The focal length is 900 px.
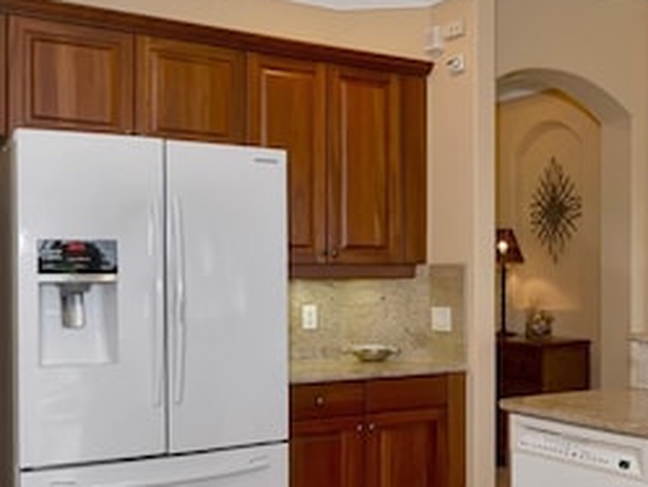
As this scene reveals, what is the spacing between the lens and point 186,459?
3351mm

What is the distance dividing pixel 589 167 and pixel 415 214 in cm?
237

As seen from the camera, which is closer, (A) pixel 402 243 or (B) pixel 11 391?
(B) pixel 11 391

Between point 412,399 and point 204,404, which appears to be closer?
point 204,404

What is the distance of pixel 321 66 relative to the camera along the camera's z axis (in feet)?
13.8

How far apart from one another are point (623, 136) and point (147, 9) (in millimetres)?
2500

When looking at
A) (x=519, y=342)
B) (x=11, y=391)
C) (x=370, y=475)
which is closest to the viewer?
(x=11, y=391)

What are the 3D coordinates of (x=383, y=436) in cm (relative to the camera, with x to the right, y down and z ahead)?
(28, 85, 400)

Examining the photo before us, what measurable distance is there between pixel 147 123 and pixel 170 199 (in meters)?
0.61

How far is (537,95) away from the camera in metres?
6.71

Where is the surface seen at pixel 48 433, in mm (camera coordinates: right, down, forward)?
(-887, 628, 3183)

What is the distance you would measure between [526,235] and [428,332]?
2663 mm

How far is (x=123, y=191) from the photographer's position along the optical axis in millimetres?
3292

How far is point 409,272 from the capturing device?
4.48m

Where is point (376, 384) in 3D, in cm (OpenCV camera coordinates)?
(24, 62, 397)

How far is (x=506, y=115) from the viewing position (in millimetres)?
7066

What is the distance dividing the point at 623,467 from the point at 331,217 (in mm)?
2148

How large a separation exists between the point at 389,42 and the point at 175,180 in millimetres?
1693

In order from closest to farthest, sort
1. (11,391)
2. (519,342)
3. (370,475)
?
(11,391), (370,475), (519,342)

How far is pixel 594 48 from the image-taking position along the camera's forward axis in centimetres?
452

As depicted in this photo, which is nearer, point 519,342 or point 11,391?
point 11,391

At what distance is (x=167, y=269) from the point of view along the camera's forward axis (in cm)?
335

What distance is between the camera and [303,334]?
4.49 m
